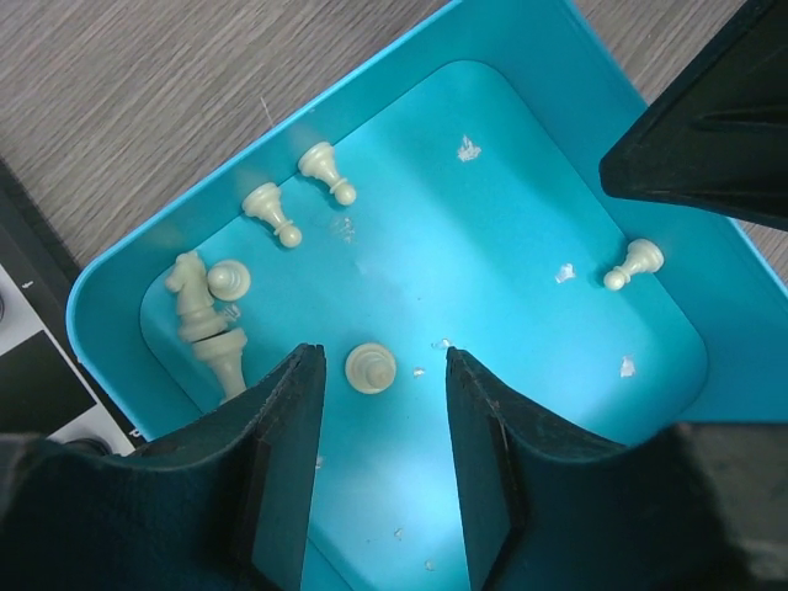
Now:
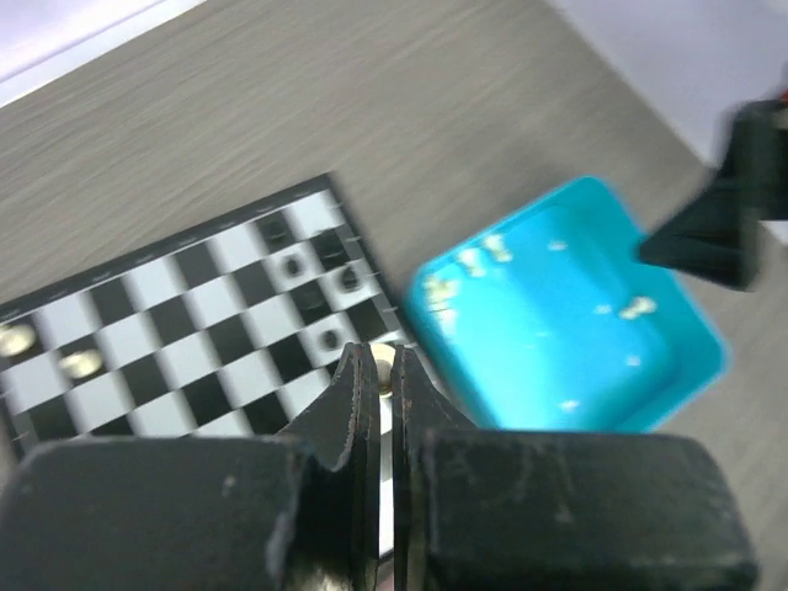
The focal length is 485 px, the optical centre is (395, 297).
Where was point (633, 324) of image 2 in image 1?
[624, 293]
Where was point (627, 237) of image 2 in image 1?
[607, 115]
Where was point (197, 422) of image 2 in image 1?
out of view
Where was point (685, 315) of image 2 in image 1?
[736, 280]
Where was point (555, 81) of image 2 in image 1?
out of view
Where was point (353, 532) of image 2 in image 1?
on the gripper
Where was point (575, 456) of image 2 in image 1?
on the gripper
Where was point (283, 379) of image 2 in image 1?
out of view
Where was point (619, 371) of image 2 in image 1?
[601, 391]
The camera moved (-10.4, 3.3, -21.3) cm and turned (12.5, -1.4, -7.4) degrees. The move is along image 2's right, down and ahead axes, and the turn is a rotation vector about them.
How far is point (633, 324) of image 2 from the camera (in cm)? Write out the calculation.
Same point in image 1: (624, 293)
Lens distortion: small
Corrected for the turn = (624, 293) rotated by (-12.5, 1.4, 7.4) degrees = (637, 433)
Parallax in y = 433 - 324 = 109 px
Pixels from centre = 433 - 297 = 136 px
Depth = (focal length * move down - pixels from centre * move ahead) / parallax = (485 * 3.3 - 136 * (-21.3)) / 109 = (1600.5 - (-2896.8)) / 109 = 4497.3 / 109 = 41.3 cm
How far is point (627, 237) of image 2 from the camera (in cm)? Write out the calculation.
Same point in image 1: (607, 115)
Lens distortion: small
Corrected for the turn = (607, 115) rotated by (-12.5, 1.4, 7.4) degrees = (625, 254)
Parallax in y = 254 - 237 = 17 px
Pixels from centre = 254 - 297 = -43 px
Depth = (focal length * move down - pixels from centre * move ahead) / parallax = (485 * 3.3 - (-43) * (-21.3)) / 17 = (1600.5 - 915.9) / 17 = 684.6 / 17 = 40.3 cm
